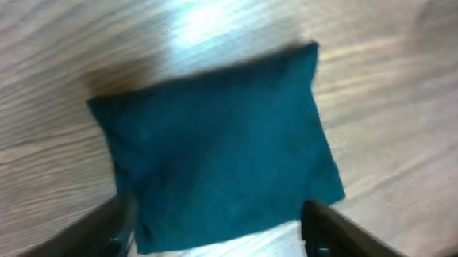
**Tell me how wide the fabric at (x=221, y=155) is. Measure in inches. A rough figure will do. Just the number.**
8

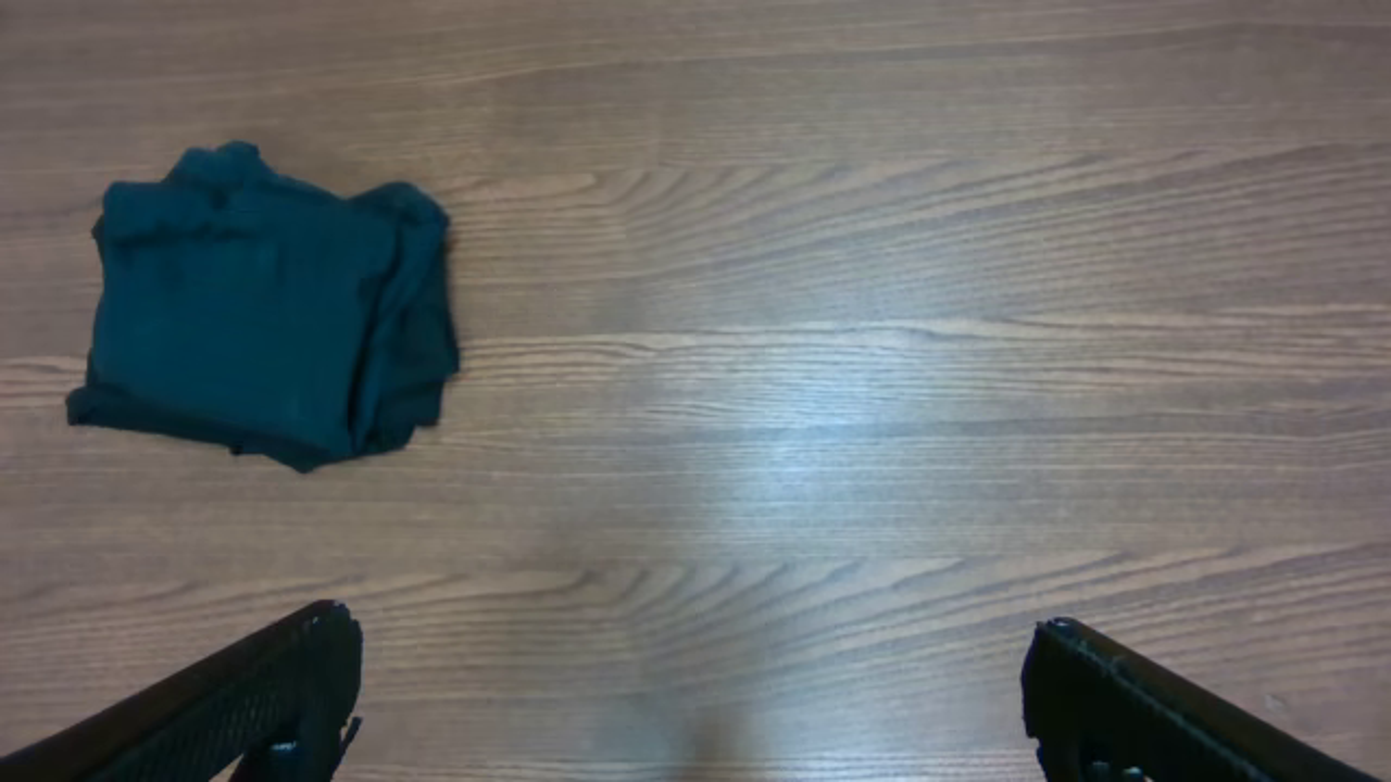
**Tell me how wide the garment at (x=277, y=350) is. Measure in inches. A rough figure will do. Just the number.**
8

